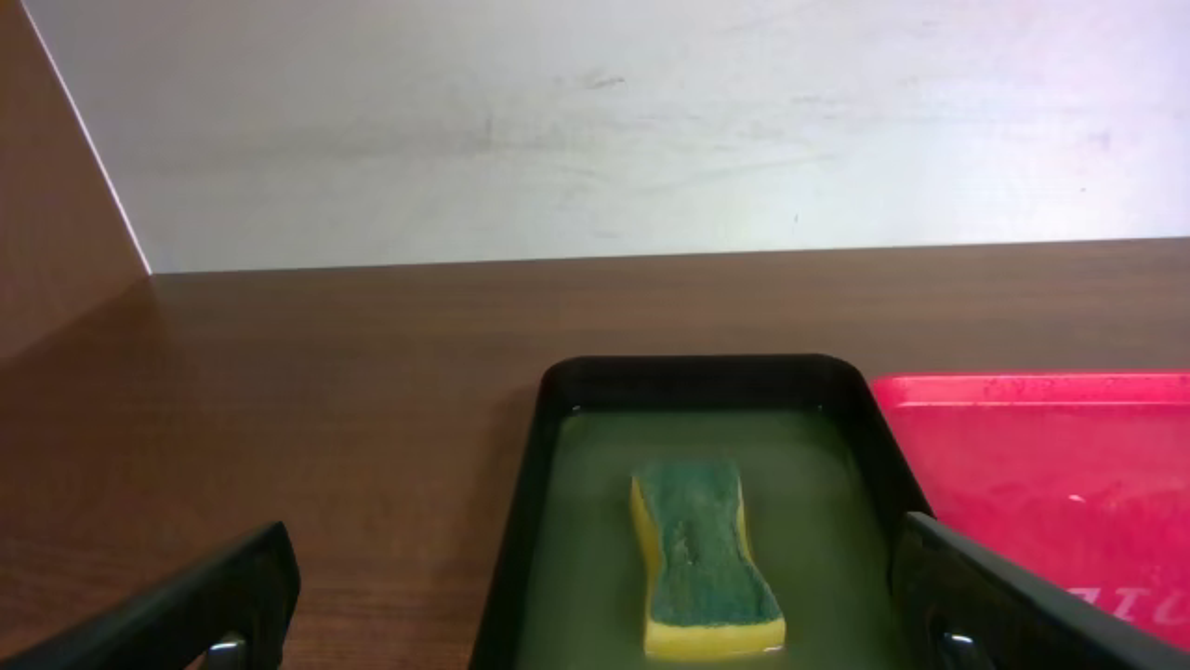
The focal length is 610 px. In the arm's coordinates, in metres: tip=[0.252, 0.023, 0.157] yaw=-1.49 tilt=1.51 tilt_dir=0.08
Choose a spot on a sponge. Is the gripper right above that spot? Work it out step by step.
Sponge: at (705, 559)
Where the gripper would land: below the picture
Error right in the picture ≈ 0.040 m
Error up in the picture ≈ 0.114 m
Picture right, in the arm's axes = (cos(yaw), sin(yaw)) = (cos(-1.49), sin(-1.49)) = (0.081, -0.997)
Picture up, in the arm's axes = (-sin(yaw), cos(yaw)) = (0.997, 0.081)
Move = error right * picture right + error up * picture up = 0.040 * (0.081, -0.997) + 0.114 * (0.997, 0.081) = (0.117, -0.031) m
Target = tip + move = (0.252, 0.023) + (0.117, -0.031) = (0.369, -0.008) m
Length of the move = sqrt(0.117^2 + (-0.031)^2) = 0.121 m
Lined up (within 0.02 m)? 0.121 >= 0.02, so no
